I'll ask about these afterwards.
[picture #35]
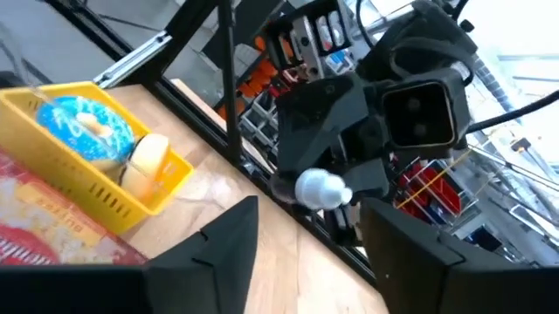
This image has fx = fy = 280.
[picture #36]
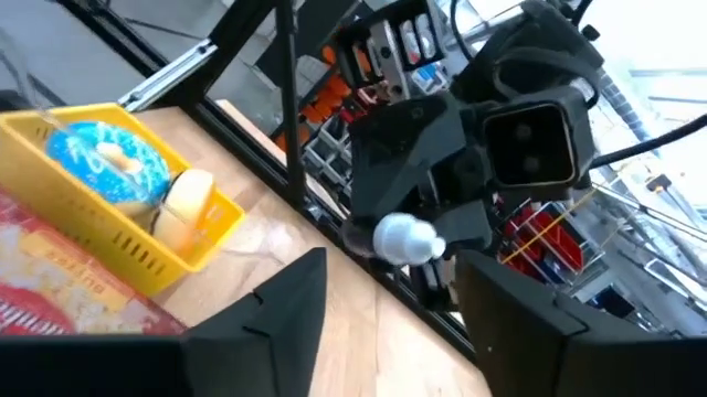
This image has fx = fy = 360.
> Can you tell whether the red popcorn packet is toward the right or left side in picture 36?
left
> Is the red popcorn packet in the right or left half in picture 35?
left
